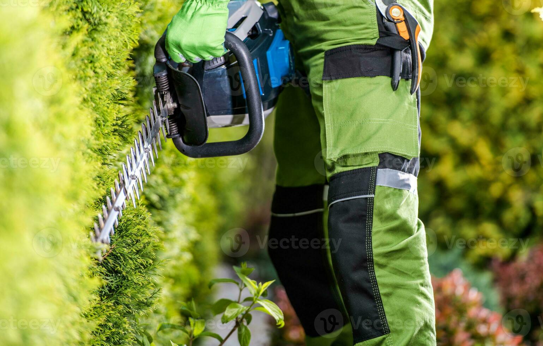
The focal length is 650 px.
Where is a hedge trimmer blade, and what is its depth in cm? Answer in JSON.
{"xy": [131, 174], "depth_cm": 100.5}
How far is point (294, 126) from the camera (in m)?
1.361
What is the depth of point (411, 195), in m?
1.062
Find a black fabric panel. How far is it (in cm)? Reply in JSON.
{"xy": [357, 257], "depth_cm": 103.6}
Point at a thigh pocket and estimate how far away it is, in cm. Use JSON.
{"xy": [367, 108], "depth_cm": 104.5}
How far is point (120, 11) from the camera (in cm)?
103.4
